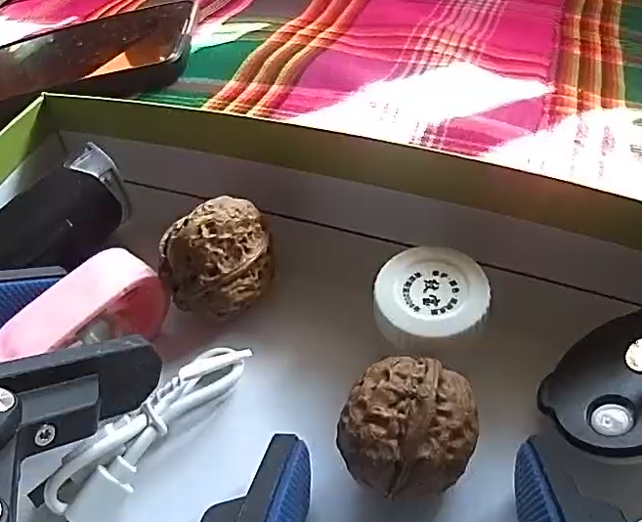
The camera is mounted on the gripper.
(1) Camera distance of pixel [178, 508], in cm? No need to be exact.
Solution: It's 12 cm away.
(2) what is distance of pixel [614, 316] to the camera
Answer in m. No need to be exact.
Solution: Approximately 0.14 m.
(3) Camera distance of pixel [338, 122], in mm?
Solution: Estimated at 212 mm.
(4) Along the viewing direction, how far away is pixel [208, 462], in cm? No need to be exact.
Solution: Pixel [208, 462] sits about 13 cm away.
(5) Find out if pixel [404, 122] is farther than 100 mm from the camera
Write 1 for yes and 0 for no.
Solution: 1
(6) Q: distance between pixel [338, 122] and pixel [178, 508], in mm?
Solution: About 141 mm apart.
